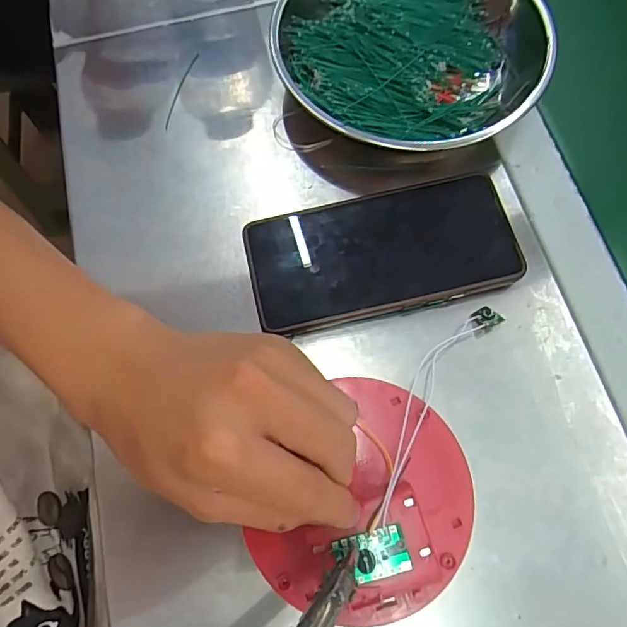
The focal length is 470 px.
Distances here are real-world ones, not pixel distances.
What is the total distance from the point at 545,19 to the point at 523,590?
1.186ft

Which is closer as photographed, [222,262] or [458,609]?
[458,609]

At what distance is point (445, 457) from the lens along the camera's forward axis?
0.261m

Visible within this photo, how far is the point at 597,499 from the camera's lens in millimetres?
257

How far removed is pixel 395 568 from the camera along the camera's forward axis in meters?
0.228

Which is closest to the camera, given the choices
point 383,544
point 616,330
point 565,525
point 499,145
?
point 383,544

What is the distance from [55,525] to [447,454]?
0.253m

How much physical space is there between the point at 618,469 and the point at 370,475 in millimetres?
137

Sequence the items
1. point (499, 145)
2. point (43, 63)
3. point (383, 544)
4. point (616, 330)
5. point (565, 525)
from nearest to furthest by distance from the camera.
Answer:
1. point (383, 544)
2. point (565, 525)
3. point (616, 330)
4. point (499, 145)
5. point (43, 63)

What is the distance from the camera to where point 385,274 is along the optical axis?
287 millimetres

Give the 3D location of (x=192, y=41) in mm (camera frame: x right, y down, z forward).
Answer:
(-116, -260, 454)

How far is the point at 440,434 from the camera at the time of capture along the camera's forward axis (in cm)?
26.5

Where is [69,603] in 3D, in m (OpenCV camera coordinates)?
(-0.148, 0.177, 0.288)

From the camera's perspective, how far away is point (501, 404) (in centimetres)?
27.3

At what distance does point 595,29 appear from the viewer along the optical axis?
2.573 feet

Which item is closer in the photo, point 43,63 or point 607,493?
point 607,493

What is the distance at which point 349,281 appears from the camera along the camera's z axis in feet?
0.948

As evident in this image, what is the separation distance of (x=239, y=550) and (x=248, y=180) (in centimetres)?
46.5

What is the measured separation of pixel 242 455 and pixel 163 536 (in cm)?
49.2

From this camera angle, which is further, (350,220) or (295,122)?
(295,122)

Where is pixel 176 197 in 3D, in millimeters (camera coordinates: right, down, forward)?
(-93, -79, 322)

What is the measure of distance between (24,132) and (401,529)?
137.0cm

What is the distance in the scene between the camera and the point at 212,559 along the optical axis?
1.904 ft
